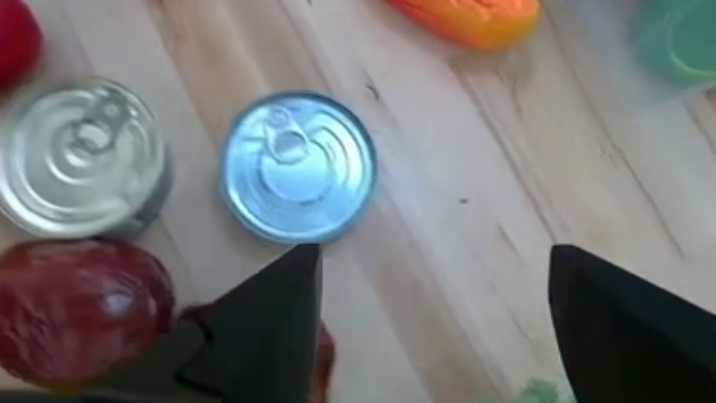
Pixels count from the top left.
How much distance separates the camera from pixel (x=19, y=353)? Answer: 273 millimetres
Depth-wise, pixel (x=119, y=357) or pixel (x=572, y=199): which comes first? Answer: pixel (x=119, y=357)
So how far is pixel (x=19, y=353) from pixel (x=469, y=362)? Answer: 225 millimetres
